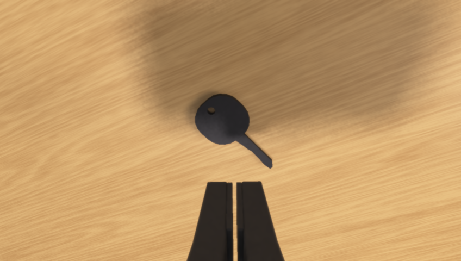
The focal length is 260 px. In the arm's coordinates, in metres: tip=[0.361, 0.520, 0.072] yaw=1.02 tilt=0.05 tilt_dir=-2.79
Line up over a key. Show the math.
Key: pixel (227, 124)
Where the gripper would land: (236, 137)
Gap right in the image ≈ -0.005 m
Gap up in the image ≈ 0.008 m
Image right, in the arm's axes = (cos(yaw), sin(yaw)) = (cos(1.02), sin(1.02)) = (0.523, 0.852)
Image up, in the arm's axes = (-sin(yaw), cos(yaw)) = (-0.852, 0.523)
Move = gap right * image right + gap up * image up = -0.005 * (0.523, 0.852) + 0.008 * (-0.852, 0.523) = (-0.009, 0.000) m
New position = tip + move = (0.361, 0.520) + (-0.009, 0.000) = (0.352, 0.520) m
Length of the move = sqrt((-0.009)^2 + 0.000^2) = 0.009 m
Lined up already (within 0.02 m)? 0.009 < 0.02, so yes
